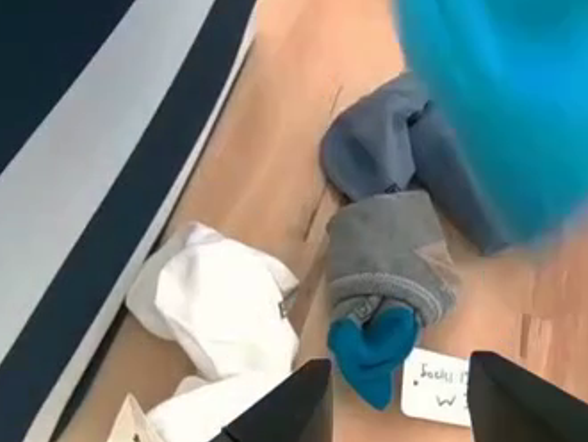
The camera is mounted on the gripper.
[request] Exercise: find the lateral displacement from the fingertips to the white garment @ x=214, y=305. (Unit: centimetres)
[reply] left: 7.5 centimetres
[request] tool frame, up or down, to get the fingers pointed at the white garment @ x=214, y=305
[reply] down
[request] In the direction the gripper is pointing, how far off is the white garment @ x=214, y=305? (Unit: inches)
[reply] 6.5 inches
